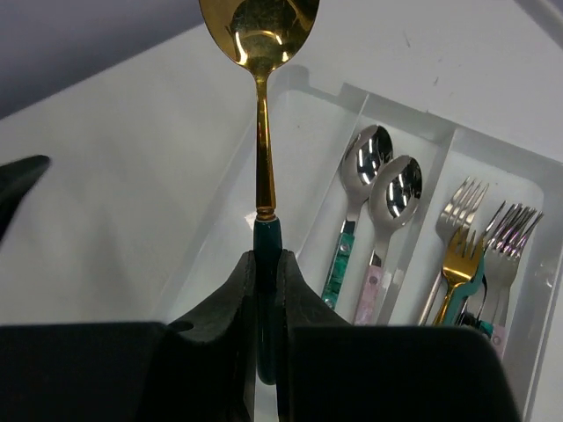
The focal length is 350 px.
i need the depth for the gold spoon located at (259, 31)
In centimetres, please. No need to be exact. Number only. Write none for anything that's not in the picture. 12
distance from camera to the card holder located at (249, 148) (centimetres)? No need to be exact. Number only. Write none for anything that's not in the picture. none
